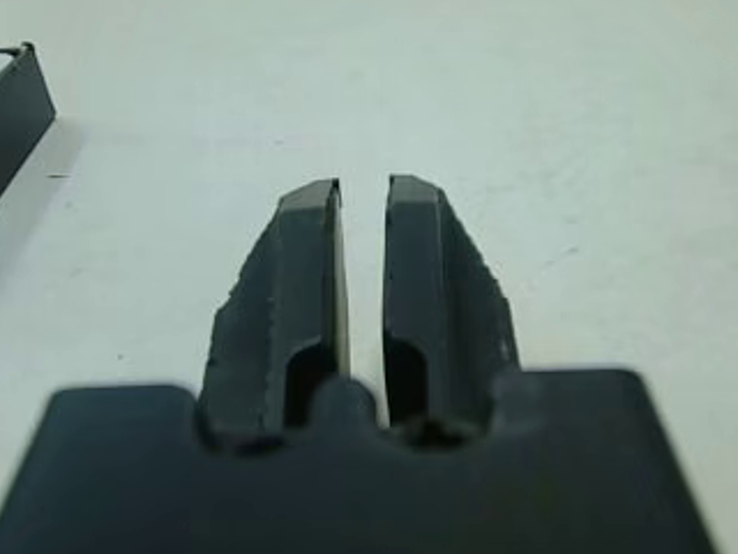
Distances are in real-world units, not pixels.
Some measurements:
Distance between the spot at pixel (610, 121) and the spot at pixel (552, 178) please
Somewhere around 1.3 inches.

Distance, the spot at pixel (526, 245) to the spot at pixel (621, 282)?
Looks like 0.8 inches.

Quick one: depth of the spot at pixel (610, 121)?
Maybe 7.3 inches.

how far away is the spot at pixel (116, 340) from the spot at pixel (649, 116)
Estimated: 5.8 inches.

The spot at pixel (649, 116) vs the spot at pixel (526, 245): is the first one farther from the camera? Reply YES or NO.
YES.

